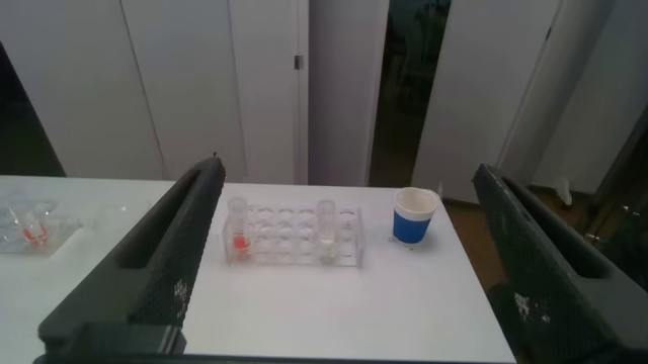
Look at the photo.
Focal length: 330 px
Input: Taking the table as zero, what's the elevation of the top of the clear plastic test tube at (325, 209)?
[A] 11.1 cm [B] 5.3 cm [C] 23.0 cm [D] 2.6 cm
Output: [A] 11.1 cm
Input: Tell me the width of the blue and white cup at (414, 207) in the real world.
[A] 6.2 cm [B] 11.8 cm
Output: [A] 6.2 cm
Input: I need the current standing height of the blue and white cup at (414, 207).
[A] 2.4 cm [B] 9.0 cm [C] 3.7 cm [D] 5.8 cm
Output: [B] 9.0 cm
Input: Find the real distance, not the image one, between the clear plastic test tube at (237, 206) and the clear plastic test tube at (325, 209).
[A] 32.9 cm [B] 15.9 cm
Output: [B] 15.9 cm
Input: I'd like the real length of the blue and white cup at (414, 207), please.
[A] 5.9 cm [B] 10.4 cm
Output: [B] 10.4 cm
